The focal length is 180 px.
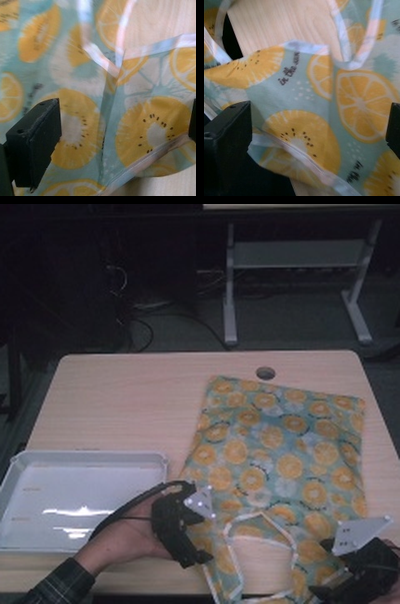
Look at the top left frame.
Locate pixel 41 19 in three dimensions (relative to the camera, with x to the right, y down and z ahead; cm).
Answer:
(-4.3, -6.0, 13.8)

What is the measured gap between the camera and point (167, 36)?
0.136 m

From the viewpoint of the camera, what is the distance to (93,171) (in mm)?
97

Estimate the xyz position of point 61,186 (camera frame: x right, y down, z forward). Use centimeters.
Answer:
(-2.3, 5.6, 11.4)

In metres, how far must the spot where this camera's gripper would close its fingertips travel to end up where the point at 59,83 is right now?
0.049

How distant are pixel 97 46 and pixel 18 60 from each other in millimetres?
58

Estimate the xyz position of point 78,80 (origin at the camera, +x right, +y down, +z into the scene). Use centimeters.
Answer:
(-1.3, -1.2, 12.4)

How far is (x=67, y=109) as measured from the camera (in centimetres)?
11.4

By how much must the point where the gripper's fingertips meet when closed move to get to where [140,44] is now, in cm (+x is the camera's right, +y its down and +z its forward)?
(1.5, -4.8, 1.8)

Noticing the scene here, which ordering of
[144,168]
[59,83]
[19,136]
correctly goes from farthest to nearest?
[59,83] > [144,168] > [19,136]

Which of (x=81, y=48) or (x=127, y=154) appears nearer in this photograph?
(x=127, y=154)

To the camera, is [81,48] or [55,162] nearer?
[55,162]

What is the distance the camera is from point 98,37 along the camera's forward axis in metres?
0.132

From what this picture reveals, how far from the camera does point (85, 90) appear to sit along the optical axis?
0.404 feet

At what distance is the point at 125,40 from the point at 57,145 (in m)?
0.090

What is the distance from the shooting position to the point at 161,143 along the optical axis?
0.095 meters

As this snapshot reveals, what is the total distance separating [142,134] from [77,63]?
6.6 cm

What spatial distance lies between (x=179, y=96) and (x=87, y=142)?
0.058 metres

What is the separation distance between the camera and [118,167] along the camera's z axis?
3.75 inches

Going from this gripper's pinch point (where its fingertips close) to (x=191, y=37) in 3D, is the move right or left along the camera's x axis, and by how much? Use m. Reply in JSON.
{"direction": "right", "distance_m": 0.043}

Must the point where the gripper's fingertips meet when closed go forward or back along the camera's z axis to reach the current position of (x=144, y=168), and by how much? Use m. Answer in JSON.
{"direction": "back", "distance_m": 0.019}

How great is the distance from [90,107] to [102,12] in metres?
0.076

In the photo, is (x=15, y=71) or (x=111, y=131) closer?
(x=111, y=131)

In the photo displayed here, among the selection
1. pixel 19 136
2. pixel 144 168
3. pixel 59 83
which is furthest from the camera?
pixel 59 83

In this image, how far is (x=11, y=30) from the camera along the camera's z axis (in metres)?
0.137

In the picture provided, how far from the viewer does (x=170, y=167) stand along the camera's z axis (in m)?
0.096

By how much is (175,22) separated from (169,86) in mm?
70
